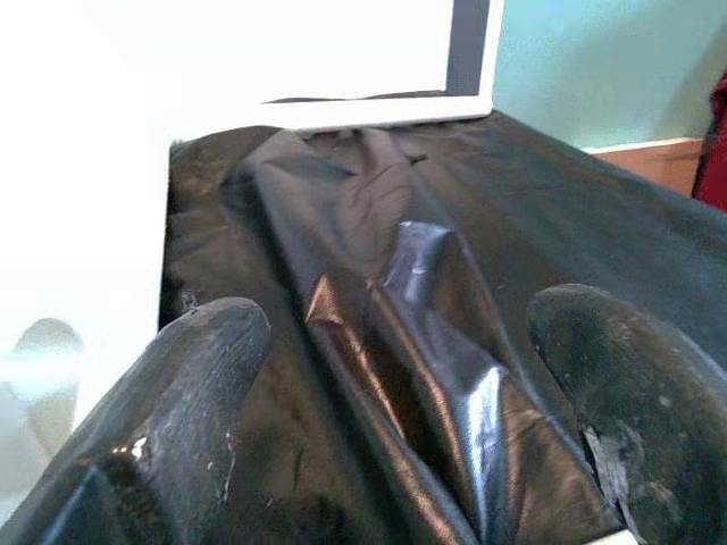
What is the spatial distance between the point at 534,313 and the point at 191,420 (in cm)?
7.4

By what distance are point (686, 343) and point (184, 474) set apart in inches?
2.97

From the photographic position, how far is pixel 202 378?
68 mm

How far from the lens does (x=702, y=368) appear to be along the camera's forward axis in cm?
6.2

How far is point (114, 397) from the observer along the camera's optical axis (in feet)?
0.202

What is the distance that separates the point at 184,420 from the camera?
6.3 cm

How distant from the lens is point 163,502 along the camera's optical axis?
0.058 meters

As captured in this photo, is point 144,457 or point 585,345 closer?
point 144,457

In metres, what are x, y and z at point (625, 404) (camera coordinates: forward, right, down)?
(0.069, 0.040, 0.021)

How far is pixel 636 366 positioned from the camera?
67mm

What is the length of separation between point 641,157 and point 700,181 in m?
0.156

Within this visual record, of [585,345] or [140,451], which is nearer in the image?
[140,451]

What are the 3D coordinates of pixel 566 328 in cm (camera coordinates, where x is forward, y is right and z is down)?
(8.5, 3.8, 1.2)

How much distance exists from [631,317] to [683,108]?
3.342 feet

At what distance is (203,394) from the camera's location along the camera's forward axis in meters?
0.067

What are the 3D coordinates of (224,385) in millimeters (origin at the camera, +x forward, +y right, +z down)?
(74, -23, 19)

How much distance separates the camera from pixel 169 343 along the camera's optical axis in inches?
2.79

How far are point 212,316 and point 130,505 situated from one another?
1.28 inches

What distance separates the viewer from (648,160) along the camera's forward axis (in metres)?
0.862
